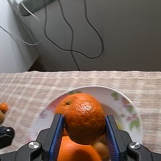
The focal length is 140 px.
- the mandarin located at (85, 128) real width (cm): 3.3
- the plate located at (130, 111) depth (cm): 19.1
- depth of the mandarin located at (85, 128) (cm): 10.3
